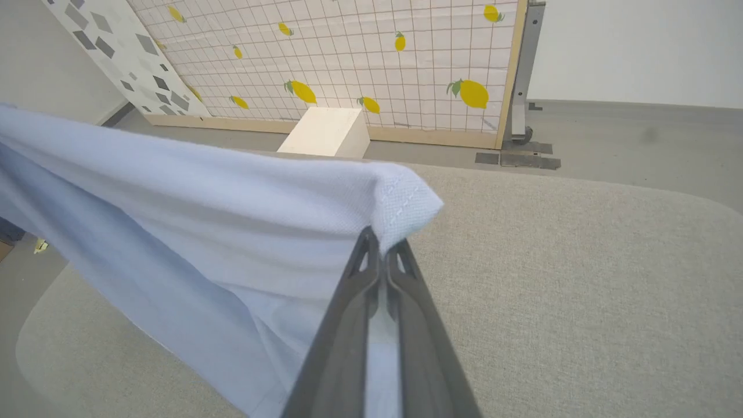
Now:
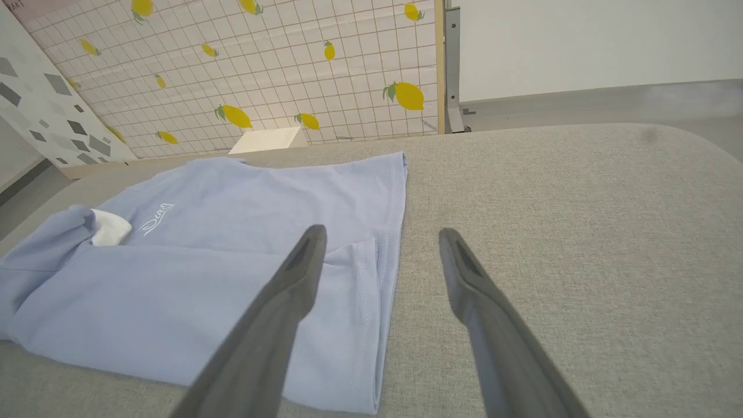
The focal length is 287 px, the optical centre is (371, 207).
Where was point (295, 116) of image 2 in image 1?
[357, 98]
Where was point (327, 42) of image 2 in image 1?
[399, 33]
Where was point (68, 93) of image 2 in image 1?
[155, 52]
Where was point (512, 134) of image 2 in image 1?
[563, 191]
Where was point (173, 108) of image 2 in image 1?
[246, 78]
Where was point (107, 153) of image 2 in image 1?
[185, 108]
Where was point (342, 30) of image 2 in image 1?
[416, 24]
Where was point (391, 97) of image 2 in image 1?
[455, 93]
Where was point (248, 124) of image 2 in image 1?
[313, 100]
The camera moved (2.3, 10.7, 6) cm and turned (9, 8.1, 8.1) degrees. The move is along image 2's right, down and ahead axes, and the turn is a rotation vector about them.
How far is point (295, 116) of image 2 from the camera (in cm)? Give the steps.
Match in image 1: (357, 98)
Lens distortion: small
Without the rotation = (357, 98) rotated by (-9, -8.1, -8.1) degrees = (306, 151)
Disparity in y = 151 - 116 = 35 px
Pixels from centre = 151 - 207 = -56 px
Depth = (focal length × move down - pixels from centre × move ahead) / disparity = (287 × 10.7 - (-56) × 6) / 35 = (3070.9 - (-336)) / 35 = 3406.9 / 35 = 97.3 cm
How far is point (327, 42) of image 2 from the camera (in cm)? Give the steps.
Match in image 1: (399, 33)
Lens distortion: small
Without the rotation = (399, 33) rotated by (-9, -8.1, -8.1) degrees = (338, 90)
Disparity in y = 90 - 42 = 48 px
Pixels from centre = 90 - 207 = -117 px
Depth = (focal length × move down - pixels from centre × move ahead) / disparity = (287 × 10.7 - (-117) × 6) / 48 = (3070.9 - (-702)) / 48 = 3772.9 / 48 = 78.6 cm
